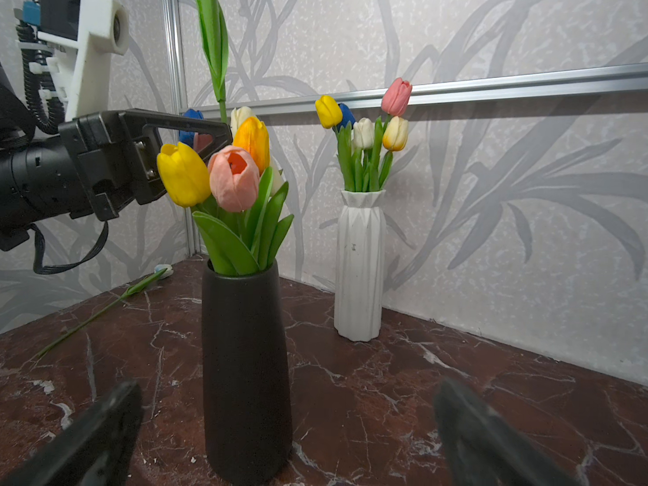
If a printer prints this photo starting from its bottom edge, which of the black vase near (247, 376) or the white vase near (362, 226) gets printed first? The black vase
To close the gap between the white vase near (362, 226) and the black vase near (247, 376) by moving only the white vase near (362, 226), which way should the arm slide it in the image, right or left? Left
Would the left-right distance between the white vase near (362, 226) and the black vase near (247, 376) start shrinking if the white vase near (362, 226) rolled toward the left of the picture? Yes
